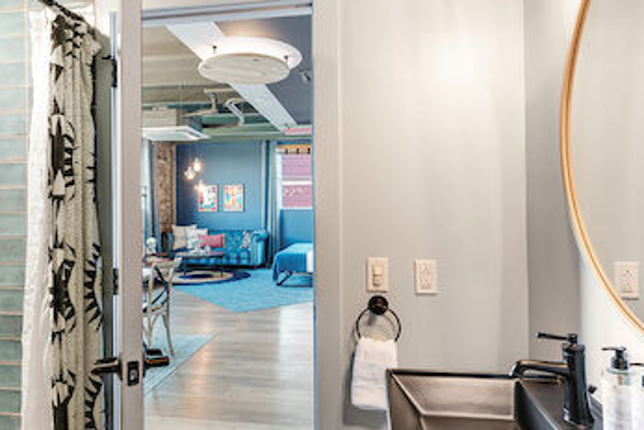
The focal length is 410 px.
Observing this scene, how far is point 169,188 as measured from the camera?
9.02 m

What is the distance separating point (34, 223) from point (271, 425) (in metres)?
2.02

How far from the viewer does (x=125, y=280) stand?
922 millimetres

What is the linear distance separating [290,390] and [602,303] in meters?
2.55

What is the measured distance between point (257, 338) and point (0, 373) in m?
2.89

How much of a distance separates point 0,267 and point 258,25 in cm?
217

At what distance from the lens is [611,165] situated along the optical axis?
108 cm

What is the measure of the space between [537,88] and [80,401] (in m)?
2.04

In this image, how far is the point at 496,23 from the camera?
1560 millimetres

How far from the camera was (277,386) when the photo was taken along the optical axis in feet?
10.8

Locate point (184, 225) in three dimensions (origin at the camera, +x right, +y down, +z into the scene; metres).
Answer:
(-3.21, 0.23, 9.25)

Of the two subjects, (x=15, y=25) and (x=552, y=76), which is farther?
(x=15, y=25)

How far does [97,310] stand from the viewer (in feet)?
5.33

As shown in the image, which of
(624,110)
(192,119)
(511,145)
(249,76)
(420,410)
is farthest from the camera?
(192,119)

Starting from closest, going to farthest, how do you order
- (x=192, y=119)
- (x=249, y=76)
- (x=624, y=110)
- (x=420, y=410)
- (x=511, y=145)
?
1. (x=624, y=110)
2. (x=420, y=410)
3. (x=511, y=145)
4. (x=249, y=76)
5. (x=192, y=119)

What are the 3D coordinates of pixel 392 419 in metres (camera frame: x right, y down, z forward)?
(0.18, 0.55, 1.13)

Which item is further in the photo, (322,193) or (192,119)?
(192,119)

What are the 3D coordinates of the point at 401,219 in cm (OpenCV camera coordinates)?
(29, 2, 159)

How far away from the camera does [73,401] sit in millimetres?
1536

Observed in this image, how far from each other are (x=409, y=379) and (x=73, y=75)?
1656 millimetres

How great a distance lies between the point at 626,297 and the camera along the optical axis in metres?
1.04

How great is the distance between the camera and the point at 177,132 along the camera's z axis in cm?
607

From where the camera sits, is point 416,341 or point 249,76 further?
point 249,76
